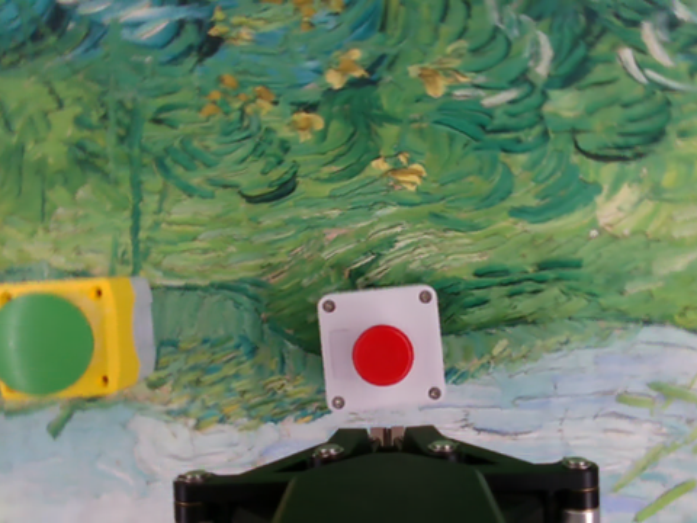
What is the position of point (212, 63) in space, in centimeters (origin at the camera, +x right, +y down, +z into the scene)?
(-9.4, -13.7, 46.5)

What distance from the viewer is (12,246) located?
1.553ft

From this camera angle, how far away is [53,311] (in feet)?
1.268

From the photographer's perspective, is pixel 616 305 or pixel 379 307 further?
pixel 616 305

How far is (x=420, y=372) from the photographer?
39.2 cm

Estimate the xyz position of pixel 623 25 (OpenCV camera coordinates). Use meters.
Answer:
(0.192, -0.165, 0.452)

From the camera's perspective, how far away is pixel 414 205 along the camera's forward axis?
45.9cm

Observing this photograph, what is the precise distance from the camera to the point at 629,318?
17.81 inches

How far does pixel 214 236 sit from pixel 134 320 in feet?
0.258

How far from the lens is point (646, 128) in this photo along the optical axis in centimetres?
45.1

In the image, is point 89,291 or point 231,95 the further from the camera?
point 231,95

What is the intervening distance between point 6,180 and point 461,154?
1.037ft

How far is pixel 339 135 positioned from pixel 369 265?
9.3cm

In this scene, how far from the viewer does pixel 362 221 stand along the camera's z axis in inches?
18.17

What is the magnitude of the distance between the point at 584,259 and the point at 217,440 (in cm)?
28.8

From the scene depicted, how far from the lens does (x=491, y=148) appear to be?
45.7cm

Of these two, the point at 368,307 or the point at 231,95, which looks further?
the point at 231,95

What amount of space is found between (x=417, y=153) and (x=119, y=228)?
0.702 feet

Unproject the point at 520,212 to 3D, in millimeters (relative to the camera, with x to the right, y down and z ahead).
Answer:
(121, -34, 456)

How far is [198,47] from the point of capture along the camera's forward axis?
0.466 metres

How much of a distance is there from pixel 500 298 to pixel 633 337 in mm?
98
